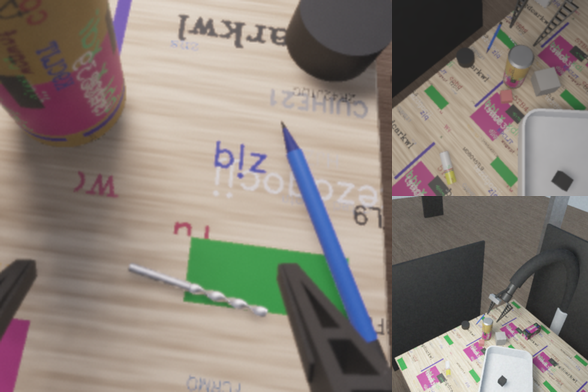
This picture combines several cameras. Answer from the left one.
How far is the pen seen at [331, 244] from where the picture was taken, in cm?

17.7 centimetres

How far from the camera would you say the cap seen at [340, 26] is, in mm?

180 millimetres

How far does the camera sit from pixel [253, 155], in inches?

7.5 inches

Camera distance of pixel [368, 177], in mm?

192 millimetres

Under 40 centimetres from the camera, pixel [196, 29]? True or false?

true

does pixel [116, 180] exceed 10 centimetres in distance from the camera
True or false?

true

